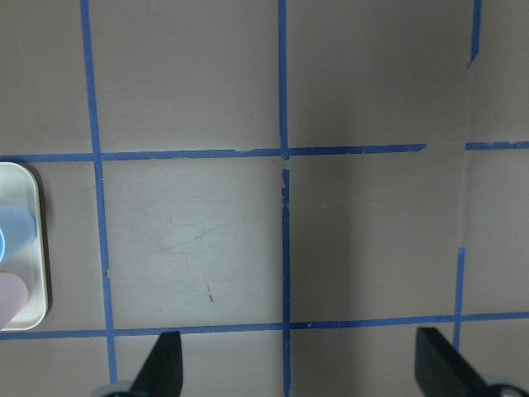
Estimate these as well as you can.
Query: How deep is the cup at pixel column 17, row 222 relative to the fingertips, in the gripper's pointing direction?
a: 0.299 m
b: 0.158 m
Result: a
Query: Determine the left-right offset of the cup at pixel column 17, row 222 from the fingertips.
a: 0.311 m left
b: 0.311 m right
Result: a
